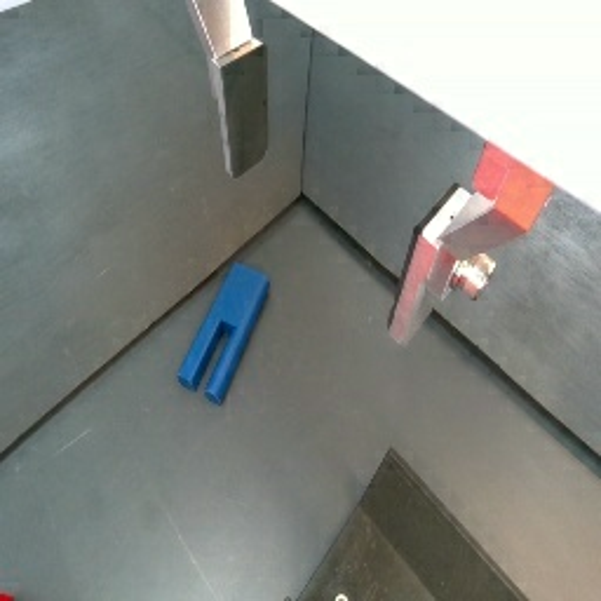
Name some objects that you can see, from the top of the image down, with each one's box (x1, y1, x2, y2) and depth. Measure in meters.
red object: [474, 143, 554, 235]; 0.085 m
blue plastic block: [178, 263, 270, 404]; 0.327 m

